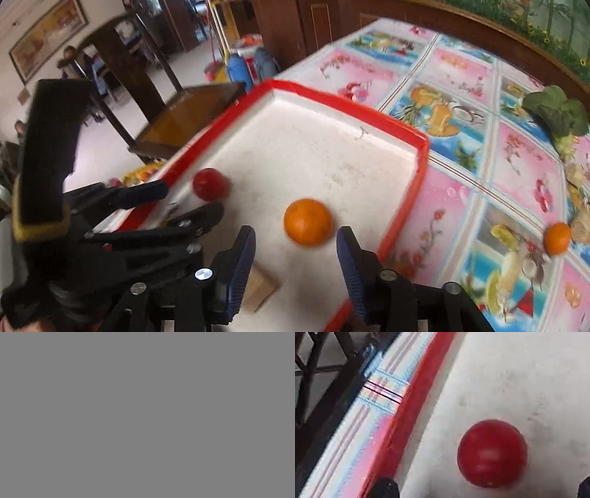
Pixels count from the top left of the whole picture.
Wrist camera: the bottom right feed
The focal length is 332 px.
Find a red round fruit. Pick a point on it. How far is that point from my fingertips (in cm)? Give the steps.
Where the fingertips would meet: pixel (486, 482), depth ≈ 13.1 cm
Red round fruit: pixel (492, 452), depth ≈ 13.8 cm
Forward = object depth − fingertip depth = 13.8 − 13.1 = 0.7 cm
Right of the fingertips ≈ 0.3 cm
Down from the fingertips ≈ -1.1 cm
Distance = √(forward² + right² + down²) = √(0.7² + 0.3² + (-1.1)²) = 1.3 cm
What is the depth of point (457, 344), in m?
0.193
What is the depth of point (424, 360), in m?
0.161
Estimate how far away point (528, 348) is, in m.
0.200
